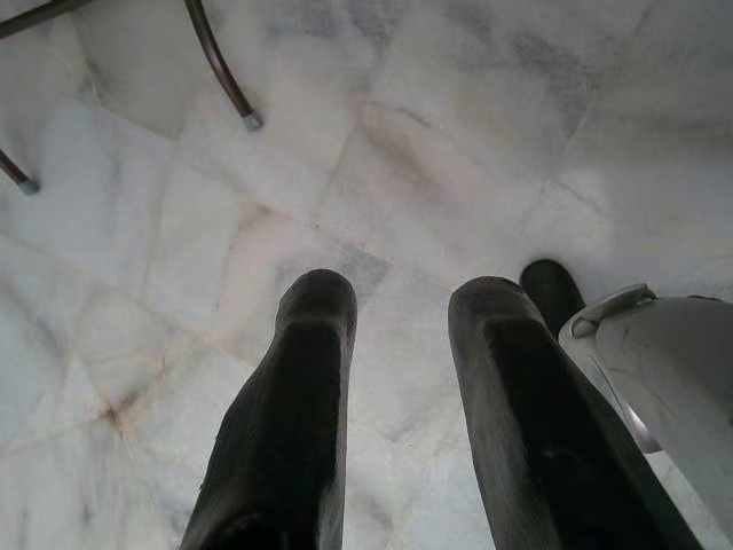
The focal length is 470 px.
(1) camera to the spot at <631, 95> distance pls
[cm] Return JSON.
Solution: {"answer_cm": 56.8}
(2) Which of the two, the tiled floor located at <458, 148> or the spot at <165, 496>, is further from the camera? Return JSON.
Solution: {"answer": "spot at <165, 496>"}
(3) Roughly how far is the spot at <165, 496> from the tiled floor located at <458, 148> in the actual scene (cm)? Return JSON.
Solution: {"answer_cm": 75.0}
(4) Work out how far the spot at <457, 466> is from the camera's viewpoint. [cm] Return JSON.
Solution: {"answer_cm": 65.3}
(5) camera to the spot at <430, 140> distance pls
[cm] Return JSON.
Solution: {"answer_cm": 63.3}
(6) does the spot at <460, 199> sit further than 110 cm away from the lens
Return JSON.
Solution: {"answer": false}
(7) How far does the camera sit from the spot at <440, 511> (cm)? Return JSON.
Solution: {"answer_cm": 66.4}
